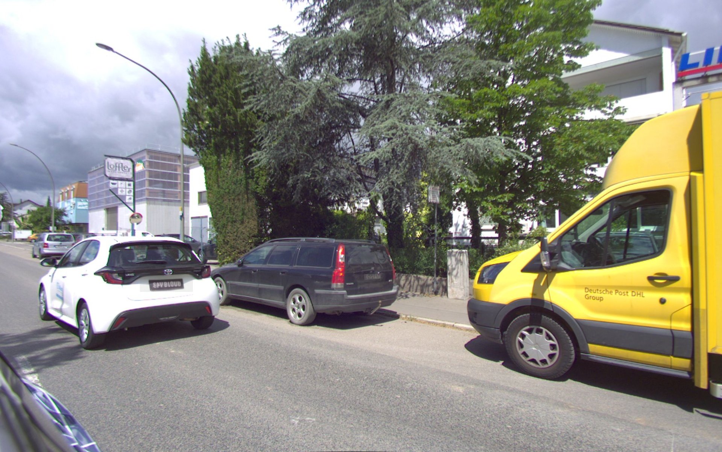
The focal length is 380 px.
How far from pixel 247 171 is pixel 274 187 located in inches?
54.8

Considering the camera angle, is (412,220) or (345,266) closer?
(345,266)

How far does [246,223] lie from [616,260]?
12.2 m

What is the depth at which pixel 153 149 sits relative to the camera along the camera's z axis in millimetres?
50077

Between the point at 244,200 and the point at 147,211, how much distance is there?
42247 mm

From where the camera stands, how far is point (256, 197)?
13365 millimetres

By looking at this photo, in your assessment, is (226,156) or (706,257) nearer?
(706,257)

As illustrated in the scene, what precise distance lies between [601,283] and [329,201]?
1246cm

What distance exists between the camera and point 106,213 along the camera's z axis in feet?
199

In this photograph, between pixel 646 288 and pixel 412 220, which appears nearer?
pixel 646 288

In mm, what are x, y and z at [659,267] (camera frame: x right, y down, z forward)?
(2752, 374, 3402)

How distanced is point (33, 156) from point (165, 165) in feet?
59.4

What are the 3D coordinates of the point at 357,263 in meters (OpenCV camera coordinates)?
(0.04, 0.61, 6.23)

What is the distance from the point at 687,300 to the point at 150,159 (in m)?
55.9

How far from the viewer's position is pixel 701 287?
3199 mm

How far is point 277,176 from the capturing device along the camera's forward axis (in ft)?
40.5

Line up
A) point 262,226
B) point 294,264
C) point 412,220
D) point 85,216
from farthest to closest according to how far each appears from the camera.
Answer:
point 85,216 > point 262,226 > point 412,220 > point 294,264

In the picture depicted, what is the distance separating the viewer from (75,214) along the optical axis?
72.7m

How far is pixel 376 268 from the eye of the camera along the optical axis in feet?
21.1

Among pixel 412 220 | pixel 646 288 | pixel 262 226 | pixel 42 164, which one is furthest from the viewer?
pixel 42 164

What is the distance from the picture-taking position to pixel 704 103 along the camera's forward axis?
3316mm

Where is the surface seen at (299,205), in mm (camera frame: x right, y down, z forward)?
(-2204, -716, 14785)

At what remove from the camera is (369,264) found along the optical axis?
251 inches
